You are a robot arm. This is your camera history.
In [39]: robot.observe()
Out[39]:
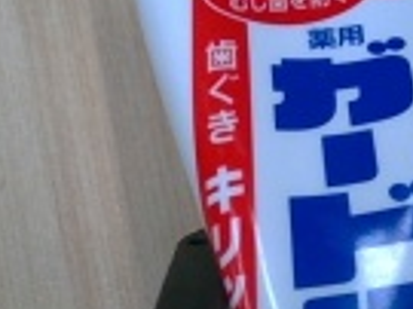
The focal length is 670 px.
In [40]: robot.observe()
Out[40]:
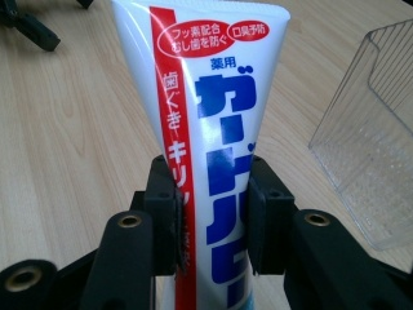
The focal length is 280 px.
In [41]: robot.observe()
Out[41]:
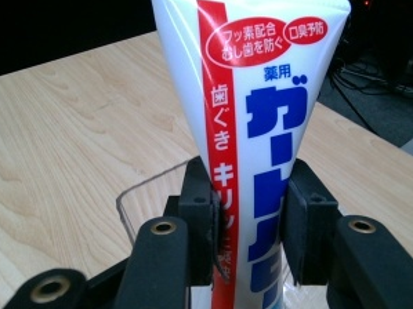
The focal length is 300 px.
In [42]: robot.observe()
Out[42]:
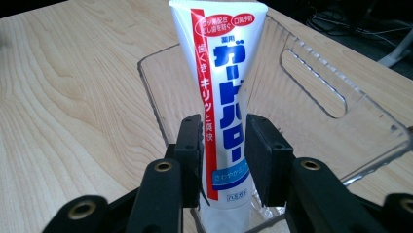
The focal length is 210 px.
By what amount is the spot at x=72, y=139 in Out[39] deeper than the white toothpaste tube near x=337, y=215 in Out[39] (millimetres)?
46 millimeters

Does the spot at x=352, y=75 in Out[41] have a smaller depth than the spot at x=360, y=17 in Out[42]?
no

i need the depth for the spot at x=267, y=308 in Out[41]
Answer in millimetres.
100 millimeters

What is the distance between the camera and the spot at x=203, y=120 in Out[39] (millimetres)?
83 millimeters

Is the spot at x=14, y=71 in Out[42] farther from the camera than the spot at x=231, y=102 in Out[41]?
yes

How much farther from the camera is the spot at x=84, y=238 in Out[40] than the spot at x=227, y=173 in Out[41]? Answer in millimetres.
113 millimeters

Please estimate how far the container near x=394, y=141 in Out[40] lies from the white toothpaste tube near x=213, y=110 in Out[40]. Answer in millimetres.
132 millimeters

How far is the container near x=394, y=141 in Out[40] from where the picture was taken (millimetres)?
163 millimeters

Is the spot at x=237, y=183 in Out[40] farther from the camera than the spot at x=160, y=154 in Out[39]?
no

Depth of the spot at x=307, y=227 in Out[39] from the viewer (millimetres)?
78 millimeters

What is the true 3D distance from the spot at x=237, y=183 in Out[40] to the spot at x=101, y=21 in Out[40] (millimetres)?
344 millimeters

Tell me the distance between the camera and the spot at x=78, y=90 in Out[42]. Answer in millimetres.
258 millimeters

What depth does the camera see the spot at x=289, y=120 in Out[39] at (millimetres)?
81 millimeters

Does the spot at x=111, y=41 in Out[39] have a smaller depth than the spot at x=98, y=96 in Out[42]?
yes

